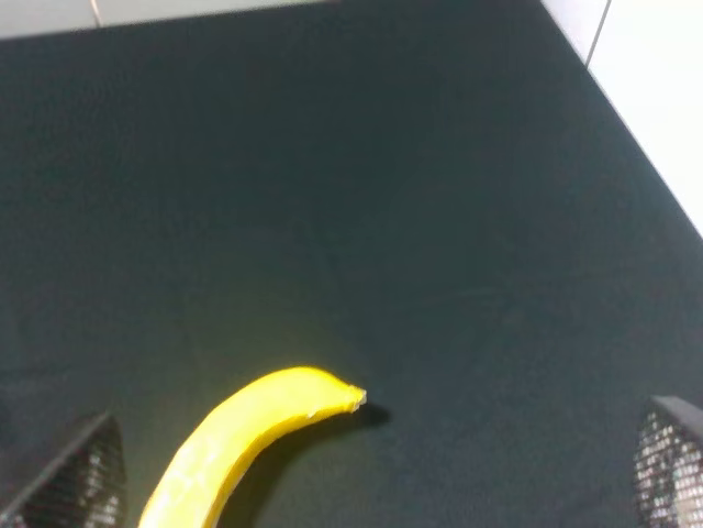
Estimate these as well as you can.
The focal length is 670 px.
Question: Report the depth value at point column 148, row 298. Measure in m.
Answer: 0.451 meters

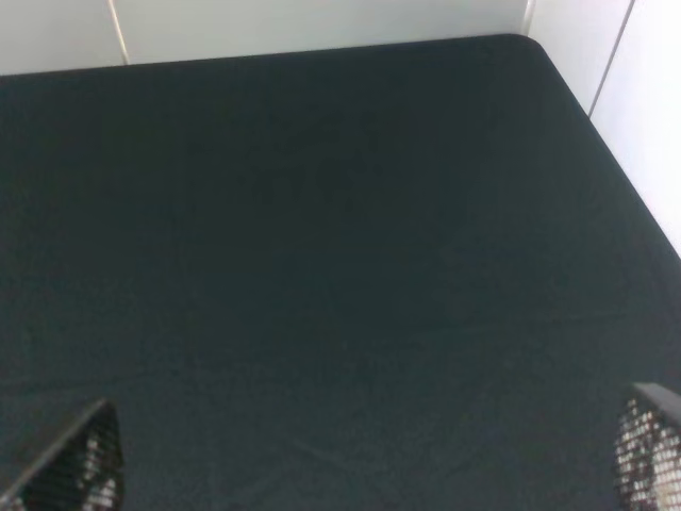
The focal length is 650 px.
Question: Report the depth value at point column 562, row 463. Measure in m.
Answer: 0.404 meters

